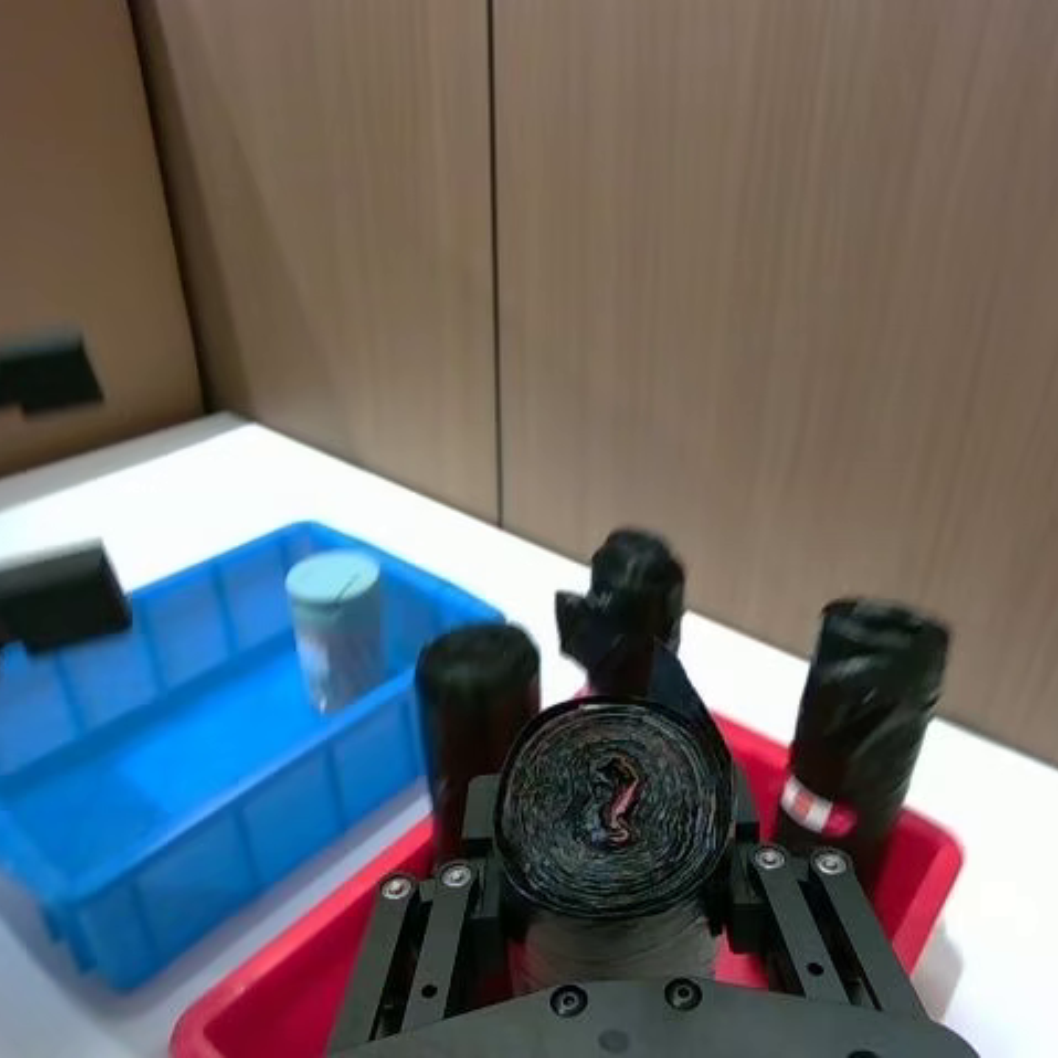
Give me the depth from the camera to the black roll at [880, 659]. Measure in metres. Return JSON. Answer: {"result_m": 0.29}
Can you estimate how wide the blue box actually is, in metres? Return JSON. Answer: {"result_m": 0.23}
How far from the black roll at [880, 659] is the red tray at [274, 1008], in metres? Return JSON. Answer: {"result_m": 0.23}
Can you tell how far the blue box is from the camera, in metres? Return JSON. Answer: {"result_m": 0.45}
